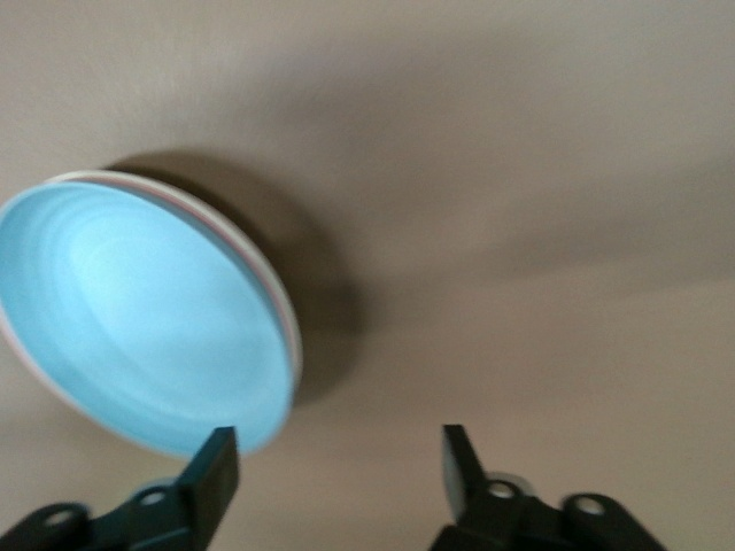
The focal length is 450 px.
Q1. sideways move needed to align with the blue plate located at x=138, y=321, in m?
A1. Something like 0.138 metres to the left.

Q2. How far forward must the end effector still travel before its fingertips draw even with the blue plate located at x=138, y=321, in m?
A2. Still 0.125 metres.

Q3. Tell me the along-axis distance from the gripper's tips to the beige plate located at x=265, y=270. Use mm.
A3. The beige plate located at x=265, y=270: 85 millimetres.

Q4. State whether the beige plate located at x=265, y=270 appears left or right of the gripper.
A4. Left, judging by the image.

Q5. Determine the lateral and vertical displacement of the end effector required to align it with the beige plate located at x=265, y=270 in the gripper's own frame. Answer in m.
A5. It's 0.045 metres to the left and 0.054 metres up.

